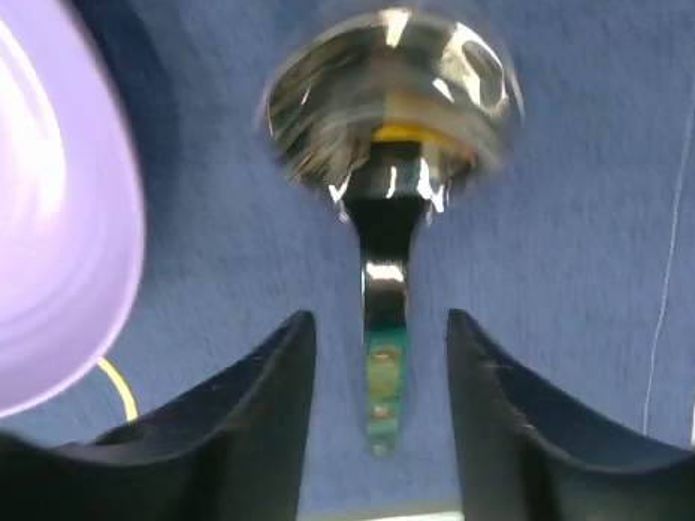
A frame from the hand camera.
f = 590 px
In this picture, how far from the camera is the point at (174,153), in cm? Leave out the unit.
17.3
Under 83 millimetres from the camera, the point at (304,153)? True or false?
False
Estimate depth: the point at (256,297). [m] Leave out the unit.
0.203
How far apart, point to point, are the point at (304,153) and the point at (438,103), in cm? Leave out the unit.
3.4
